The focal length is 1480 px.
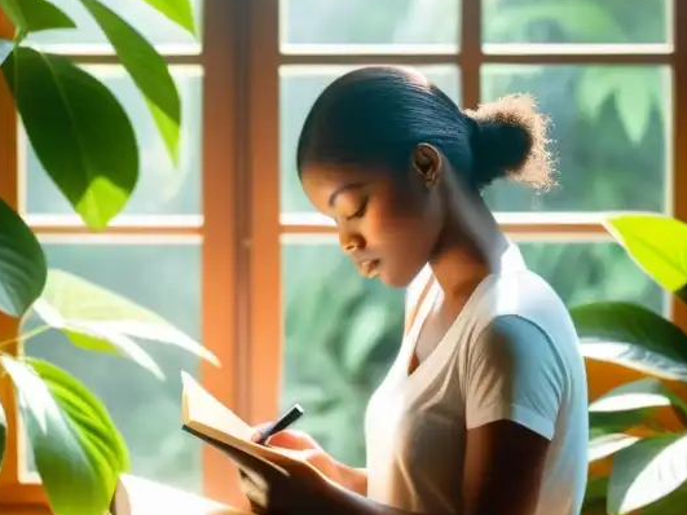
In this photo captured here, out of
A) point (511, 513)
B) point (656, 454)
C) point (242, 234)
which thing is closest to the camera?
point (511, 513)

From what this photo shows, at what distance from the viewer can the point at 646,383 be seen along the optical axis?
2405 millimetres

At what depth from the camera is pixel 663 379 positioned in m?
2.67

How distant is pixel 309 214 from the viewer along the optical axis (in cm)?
270

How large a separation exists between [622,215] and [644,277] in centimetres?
40

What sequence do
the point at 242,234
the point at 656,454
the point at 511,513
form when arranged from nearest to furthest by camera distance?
the point at 511,513
the point at 656,454
the point at 242,234

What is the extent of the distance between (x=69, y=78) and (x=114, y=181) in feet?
0.56

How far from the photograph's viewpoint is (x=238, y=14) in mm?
2662

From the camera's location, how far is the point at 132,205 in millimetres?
2677

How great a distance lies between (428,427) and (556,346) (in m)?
0.20

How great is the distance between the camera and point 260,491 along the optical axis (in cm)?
195

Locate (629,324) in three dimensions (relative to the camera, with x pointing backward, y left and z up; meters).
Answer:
(-2.41, -0.46, -0.11)

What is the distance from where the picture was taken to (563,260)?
8.95 ft

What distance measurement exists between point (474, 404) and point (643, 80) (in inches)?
39.9

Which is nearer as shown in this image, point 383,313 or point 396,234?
point 396,234

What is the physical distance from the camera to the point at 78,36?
2670mm

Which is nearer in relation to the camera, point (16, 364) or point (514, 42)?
point (16, 364)

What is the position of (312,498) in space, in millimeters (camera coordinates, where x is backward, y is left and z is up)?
(-1938, 41, -317)

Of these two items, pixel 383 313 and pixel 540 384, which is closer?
pixel 540 384

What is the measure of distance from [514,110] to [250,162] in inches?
26.3

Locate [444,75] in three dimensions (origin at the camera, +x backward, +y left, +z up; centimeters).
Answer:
(-271, -18, 33)

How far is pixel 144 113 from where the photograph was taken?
2.69 meters

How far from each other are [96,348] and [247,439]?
350 mm
